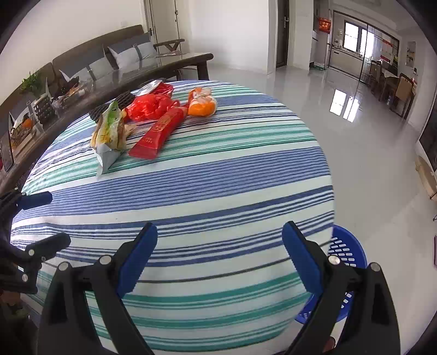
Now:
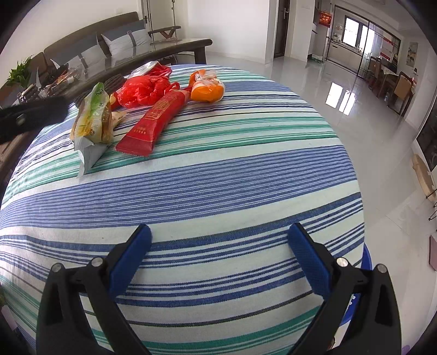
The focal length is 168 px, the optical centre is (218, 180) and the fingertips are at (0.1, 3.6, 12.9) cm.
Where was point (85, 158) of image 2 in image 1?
[103, 161]
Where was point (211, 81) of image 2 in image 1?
[205, 98]
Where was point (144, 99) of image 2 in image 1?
[150, 114]
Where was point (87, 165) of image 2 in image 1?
[105, 166]
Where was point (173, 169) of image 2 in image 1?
[172, 169]
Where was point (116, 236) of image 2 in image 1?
[128, 217]
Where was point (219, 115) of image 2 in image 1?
[211, 127]
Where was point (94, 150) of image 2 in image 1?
[110, 155]
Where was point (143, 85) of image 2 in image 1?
[149, 103]
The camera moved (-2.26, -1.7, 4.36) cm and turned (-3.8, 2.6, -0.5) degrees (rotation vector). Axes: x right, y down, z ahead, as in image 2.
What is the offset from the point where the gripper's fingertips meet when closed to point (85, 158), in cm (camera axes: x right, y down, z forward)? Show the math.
In image 1: (103, 161)
Lens distortion: noticeable, but triangulation still works here
With the camera's turn undone = (103, 161) rotated by (3.8, -2.6, 0.5) degrees = (90, 148)
Disparity in y = 148 − 158 = -10 px
Pixels from centre = 148 − 180 = -32 px
Depth = (focal length × move down − pixels from centre × move ahead) / disparity = (168 × (-1.7) − (-32) × 4.36) / (-10) = (-285.6 − (-139.52)) / (-10) = -146.08 / (-10) = 14.6 cm
Right of the camera ≈ -15.2 cm
Down from the camera ≈ -2.6 cm
Offset = (right, down, depth) − fingertips = (-15.2, -2.6, 14.6) − (0.1, 3.6, 12.9) = (-15.3, -6.2, 1.7) cm
Between the fingers? no
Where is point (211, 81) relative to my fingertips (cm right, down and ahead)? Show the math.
In image 1: (205, 98)
Lens distortion: noticeable, but triangulation still works here
With the camera's turn undone = (205, 98) rotated by (3.8, -2.6, 0.5) degrees = (197, 83)
Disparity in x = 197 − 211 = -14 px
Pixels from centre = 197 − 218 = -21 px
Depth = (focal length × move right − pixels from centre × move ahead) / disparity = (168 × (-2.26) − (-21) × 4.36) / (-14) = (-379.68 − (-91.56)) / (-14) = -288.12 / (-14) = 20.6 cm
Right of the camera ≈ -1.0 cm
Down from the camera ≈ -13.9 cm
Offset = (right, down, depth) − fingertips = (-1.0, -13.9, 20.6) − (0.1, 3.6, 12.9) = (-1.1, -17.5, 7.7) cm
Between the fingers? no
